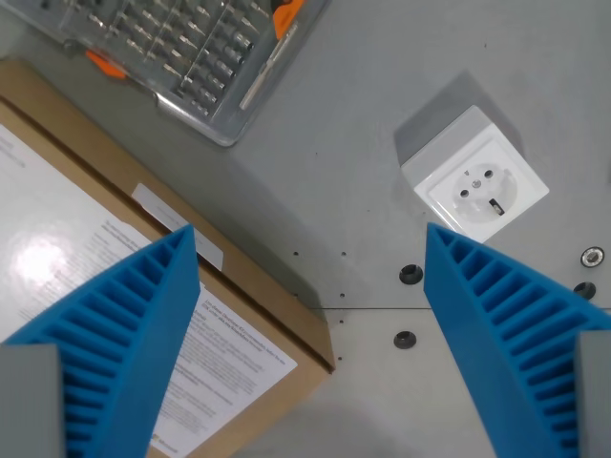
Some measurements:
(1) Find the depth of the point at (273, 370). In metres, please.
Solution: I'd estimate 0.407 m.
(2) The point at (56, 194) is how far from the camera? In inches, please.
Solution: The depth is 13.7 in.
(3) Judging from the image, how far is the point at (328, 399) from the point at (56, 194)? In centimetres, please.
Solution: Just about 28.0 cm.
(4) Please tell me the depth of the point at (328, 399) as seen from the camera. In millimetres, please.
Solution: Depth: 499 mm.
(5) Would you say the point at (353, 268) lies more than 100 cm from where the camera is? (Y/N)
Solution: N.
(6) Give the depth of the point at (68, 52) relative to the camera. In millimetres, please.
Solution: Its depth is about 368 mm.
